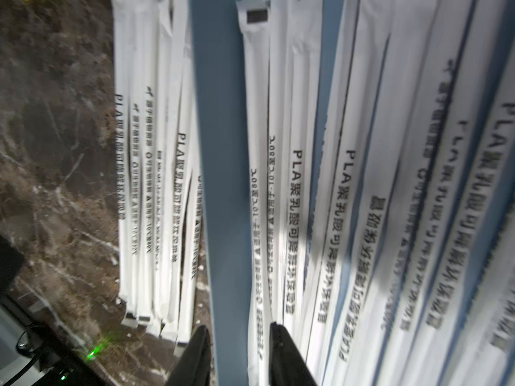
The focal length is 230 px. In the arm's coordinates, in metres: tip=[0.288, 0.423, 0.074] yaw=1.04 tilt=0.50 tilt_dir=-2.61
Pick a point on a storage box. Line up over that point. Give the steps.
Storage box: pixel (222, 172)
Going straight down, the gripper lands at: (269, 282)
Offset right in the image ≈ -0.019 m
Offset up in the image ≈ 0.061 m
Image right, in the arm's axes = (cos(yaw), sin(yaw)) = (cos(1.04), sin(1.04)) = (0.506, 0.862)
Image up, in the arm's axes = (-sin(yaw), cos(yaw)) = (-0.862, 0.506)
Move = offset right × image right + offset up × image up = -0.019 × (0.506, 0.862) + 0.061 × (-0.862, 0.506) = (-0.062, 0.014) m
Goal = tip + move = (0.288, 0.423) + (-0.062, 0.014) = (0.226, 0.437) m
Length of the move = √((-0.062)² + 0.014²) = 0.064 m
Lined up before the move (within 0.02 m)? 0.064 ≥ 0.02, so no
